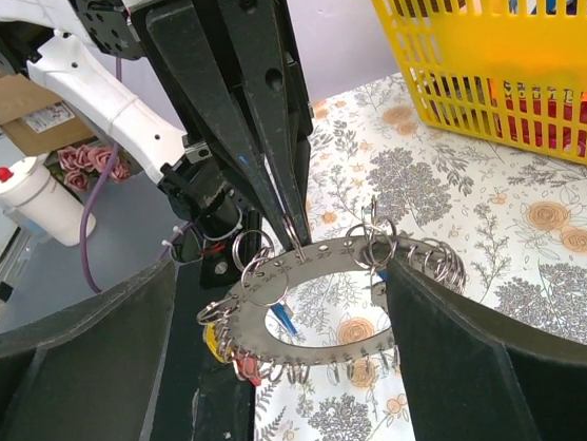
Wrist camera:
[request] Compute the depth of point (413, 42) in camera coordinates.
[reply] Estimated at 48.2 centimeters.
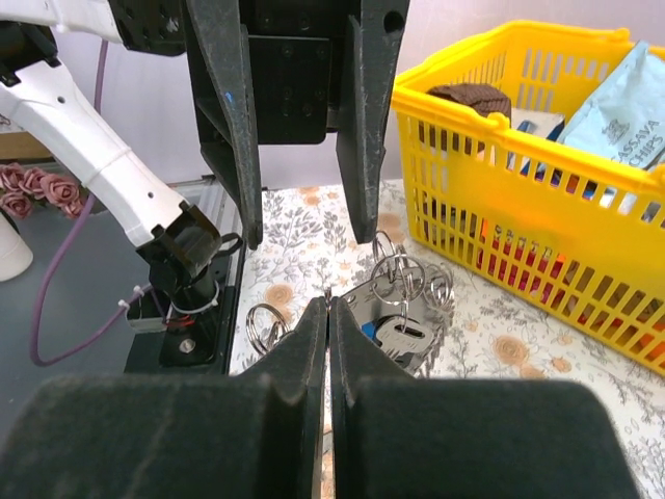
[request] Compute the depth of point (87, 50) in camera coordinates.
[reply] Estimated at 61.4 centimeters.
